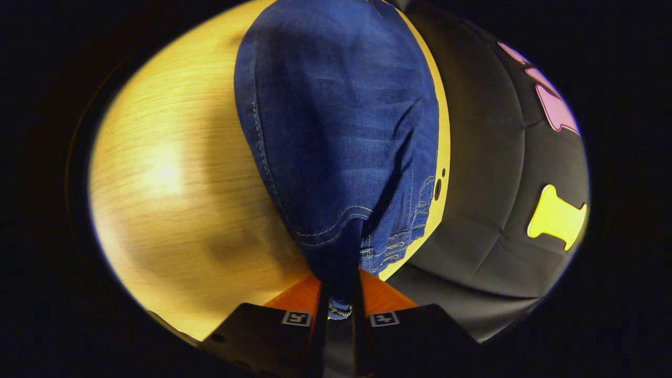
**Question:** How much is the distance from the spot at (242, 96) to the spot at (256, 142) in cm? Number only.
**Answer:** 3.0

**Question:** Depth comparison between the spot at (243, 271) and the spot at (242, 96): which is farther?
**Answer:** spot at (243, 271)

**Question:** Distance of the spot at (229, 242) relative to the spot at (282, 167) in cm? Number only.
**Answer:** 5.5

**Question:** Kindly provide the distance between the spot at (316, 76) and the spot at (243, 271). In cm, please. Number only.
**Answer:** 14.4

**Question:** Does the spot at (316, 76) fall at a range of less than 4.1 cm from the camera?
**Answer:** no

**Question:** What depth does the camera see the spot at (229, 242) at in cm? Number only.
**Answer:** 7.5

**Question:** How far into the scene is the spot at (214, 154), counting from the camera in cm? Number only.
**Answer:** 6.3

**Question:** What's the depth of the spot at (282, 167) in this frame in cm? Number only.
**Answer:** 8.3

